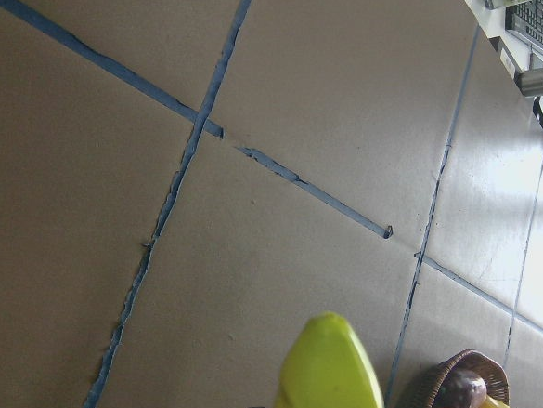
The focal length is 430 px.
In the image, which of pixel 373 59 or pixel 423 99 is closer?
pixel 373 59

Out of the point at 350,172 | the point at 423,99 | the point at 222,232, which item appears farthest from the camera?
the point at 423,99

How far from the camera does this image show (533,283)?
92.5 centimetres

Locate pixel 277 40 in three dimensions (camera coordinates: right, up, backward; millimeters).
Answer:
(6, 157, -414)

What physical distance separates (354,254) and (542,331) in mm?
749

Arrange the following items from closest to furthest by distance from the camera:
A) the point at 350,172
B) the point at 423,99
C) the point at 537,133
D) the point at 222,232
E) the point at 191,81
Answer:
the point at 191,81, the point at 222,232, the point at 350,172, the point at 423,99, the point at 537,133

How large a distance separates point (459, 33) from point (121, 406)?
2.173ft

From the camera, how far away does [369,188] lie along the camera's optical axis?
52.1 cm

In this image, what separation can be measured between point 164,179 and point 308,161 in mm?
165

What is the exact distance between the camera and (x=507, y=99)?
785mm

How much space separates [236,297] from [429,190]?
1.162ft

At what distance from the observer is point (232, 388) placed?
39.8 cm

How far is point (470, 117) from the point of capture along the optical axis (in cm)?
68.8

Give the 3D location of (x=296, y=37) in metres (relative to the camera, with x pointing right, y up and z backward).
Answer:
(0.025, 0.166, -0.430)

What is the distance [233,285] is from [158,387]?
102 millimetres

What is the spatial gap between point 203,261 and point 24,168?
15.4cm

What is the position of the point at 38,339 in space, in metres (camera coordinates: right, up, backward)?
(-0.155, -0.090, -0.290)

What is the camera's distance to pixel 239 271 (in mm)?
398

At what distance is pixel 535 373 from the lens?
3.155 feet

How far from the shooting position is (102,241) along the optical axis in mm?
314

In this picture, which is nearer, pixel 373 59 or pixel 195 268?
pixel 195 268

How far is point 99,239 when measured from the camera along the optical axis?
313mm

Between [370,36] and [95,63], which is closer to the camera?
[95,63]
